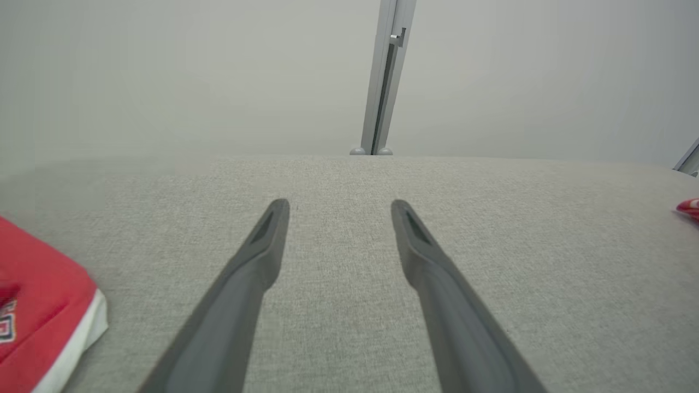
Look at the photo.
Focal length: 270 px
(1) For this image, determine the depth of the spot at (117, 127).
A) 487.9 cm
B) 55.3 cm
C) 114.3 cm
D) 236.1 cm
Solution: B) 55.3 cm
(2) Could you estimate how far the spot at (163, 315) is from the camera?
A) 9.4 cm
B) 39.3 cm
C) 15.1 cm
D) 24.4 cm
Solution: C) 15.1 cm
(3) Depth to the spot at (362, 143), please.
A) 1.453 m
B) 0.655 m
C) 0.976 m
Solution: B) 0.655 m
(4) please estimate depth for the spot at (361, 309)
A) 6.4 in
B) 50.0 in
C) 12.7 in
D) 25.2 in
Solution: A) 6.4 in
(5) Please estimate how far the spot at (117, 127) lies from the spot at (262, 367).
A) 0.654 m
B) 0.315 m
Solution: A) 0.654 m
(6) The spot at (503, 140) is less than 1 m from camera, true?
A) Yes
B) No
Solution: A) Yes
